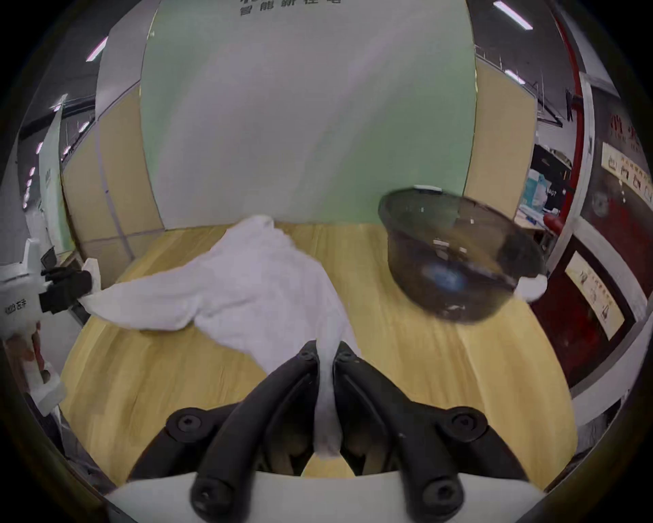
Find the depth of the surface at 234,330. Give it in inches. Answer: 11.3
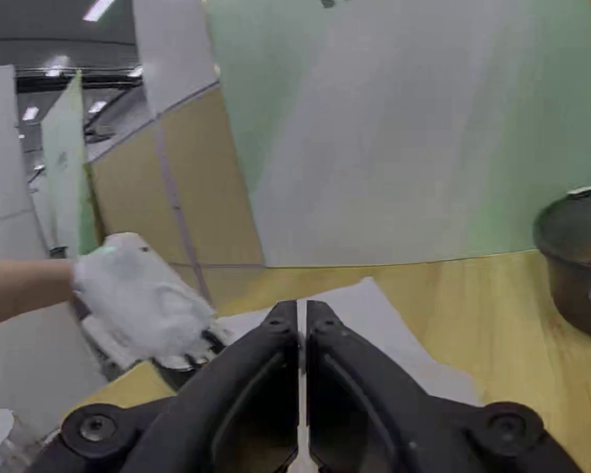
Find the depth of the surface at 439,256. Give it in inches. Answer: 29.0
